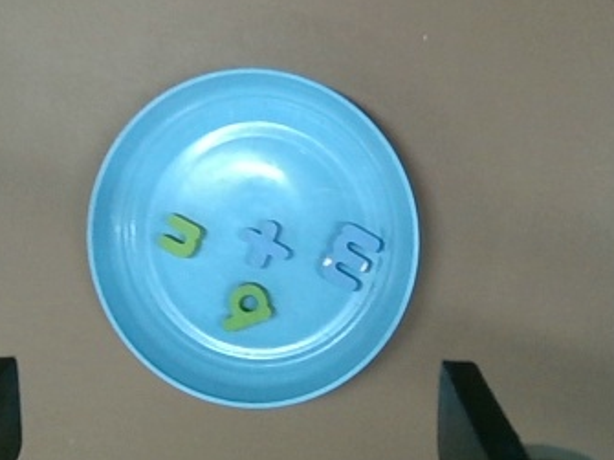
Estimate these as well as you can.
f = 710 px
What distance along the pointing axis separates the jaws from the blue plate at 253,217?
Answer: 27.5 cm
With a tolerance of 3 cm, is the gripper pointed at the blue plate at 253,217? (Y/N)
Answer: Y
